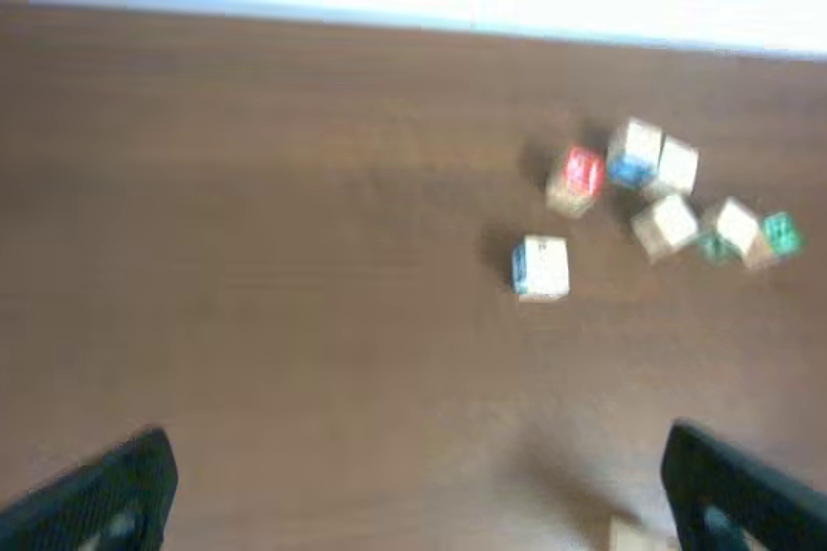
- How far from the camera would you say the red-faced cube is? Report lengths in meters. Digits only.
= 0.375
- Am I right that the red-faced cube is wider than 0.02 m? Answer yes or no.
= yes
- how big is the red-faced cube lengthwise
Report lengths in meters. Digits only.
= 0.052
